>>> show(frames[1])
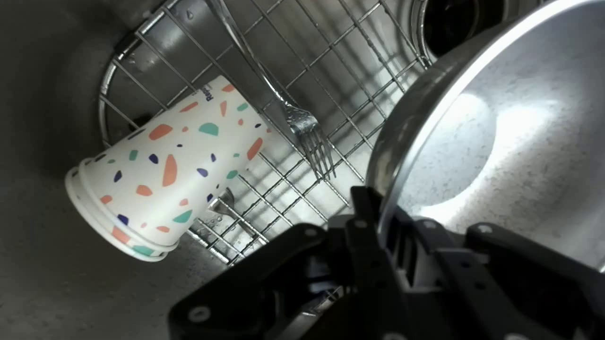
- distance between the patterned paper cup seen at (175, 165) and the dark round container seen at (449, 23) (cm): 23.7
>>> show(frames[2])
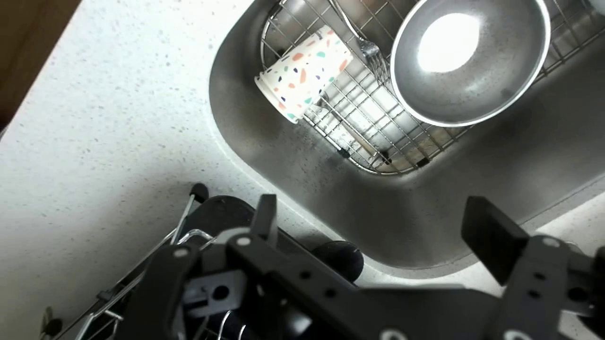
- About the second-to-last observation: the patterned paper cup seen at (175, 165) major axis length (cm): 12.0
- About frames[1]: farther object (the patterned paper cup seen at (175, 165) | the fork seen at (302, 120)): fork
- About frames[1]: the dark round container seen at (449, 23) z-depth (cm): 28.0
